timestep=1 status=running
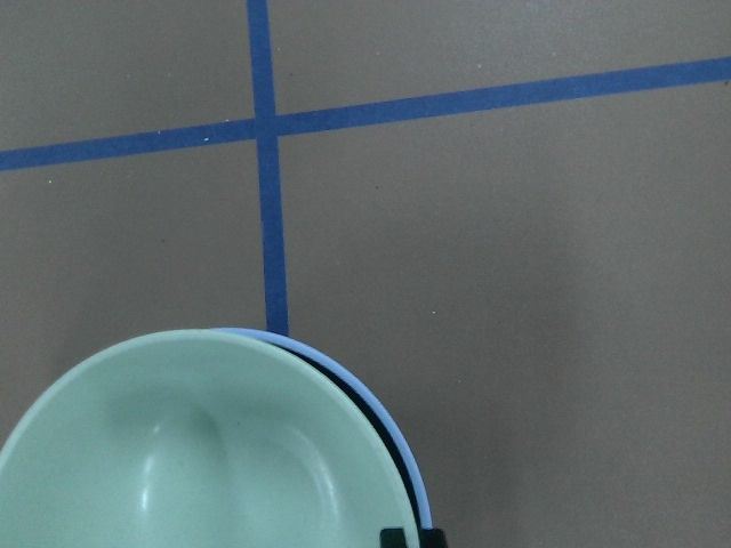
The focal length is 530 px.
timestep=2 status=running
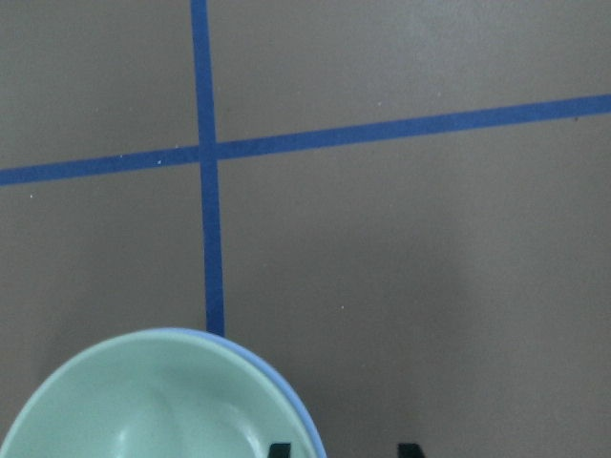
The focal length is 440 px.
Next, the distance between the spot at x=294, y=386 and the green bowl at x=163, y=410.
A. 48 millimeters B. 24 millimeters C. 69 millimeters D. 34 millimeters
C. 69 millimeters
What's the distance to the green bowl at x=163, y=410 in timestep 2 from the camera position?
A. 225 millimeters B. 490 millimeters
A. 225 millimeters
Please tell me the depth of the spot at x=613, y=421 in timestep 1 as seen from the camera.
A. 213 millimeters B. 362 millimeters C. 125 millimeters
A. 213 millimeters
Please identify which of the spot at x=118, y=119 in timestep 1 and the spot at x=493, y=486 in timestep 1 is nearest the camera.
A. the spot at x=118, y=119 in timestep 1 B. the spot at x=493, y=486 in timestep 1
B. the spot at x=493, y=486 in timestep 1
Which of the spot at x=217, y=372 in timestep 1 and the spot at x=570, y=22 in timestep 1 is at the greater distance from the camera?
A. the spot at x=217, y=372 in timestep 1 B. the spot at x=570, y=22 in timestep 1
B. the spot at x=570, y=22 in timestep 1
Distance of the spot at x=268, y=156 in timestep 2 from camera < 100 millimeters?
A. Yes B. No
B. No
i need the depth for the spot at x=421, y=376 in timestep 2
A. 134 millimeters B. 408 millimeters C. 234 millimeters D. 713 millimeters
C. 234 millimeters
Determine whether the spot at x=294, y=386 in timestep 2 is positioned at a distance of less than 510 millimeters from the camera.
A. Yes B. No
A. Yes
